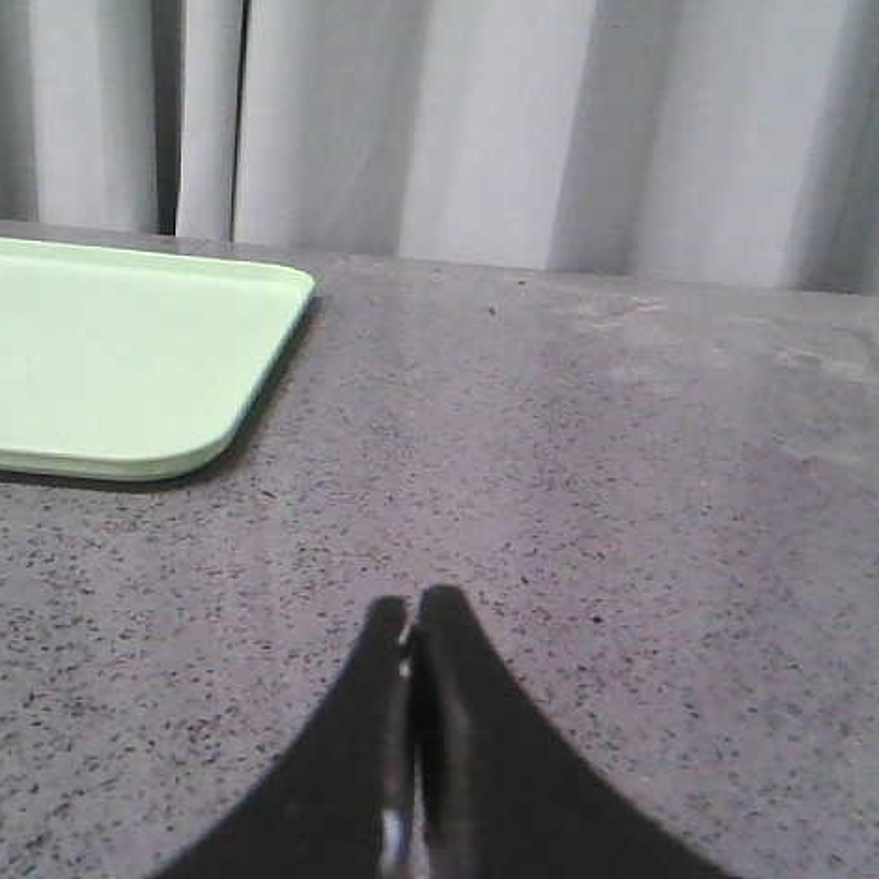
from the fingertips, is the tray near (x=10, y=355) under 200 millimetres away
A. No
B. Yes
A
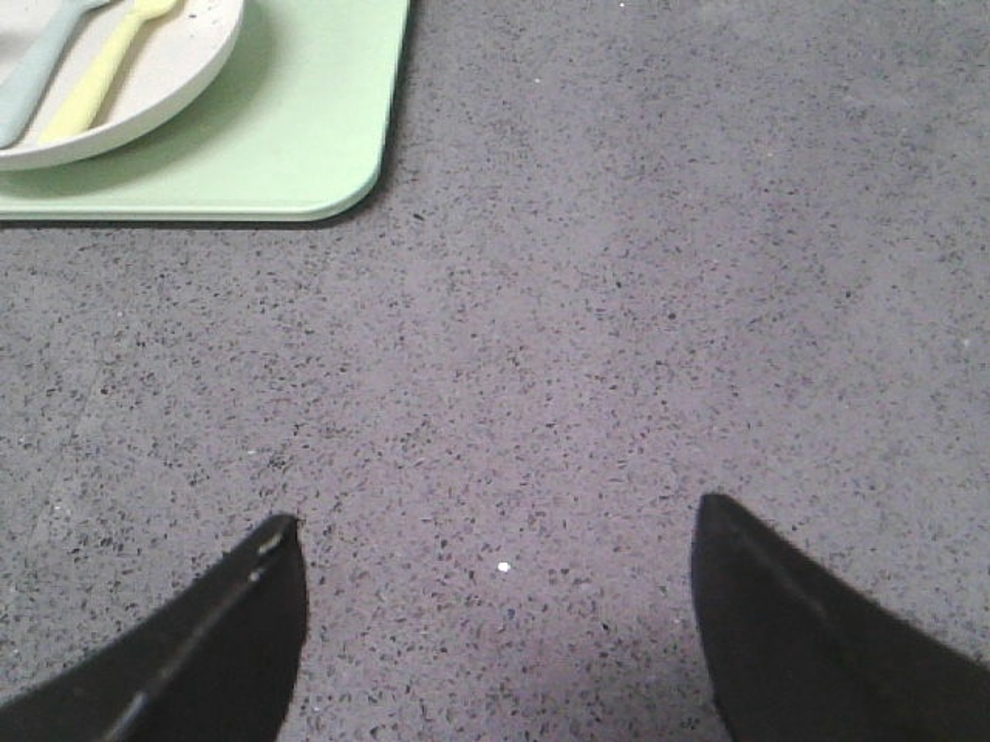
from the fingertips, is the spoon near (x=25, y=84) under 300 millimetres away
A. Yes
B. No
B
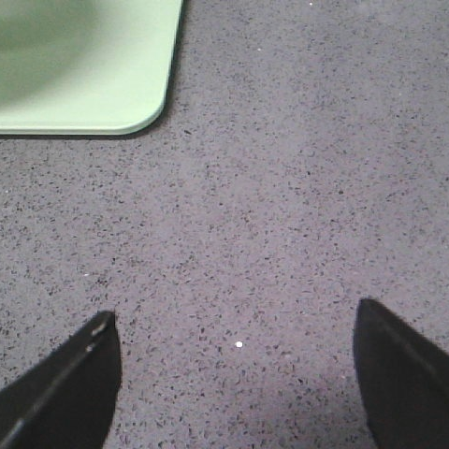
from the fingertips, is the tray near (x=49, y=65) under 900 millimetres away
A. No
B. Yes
B
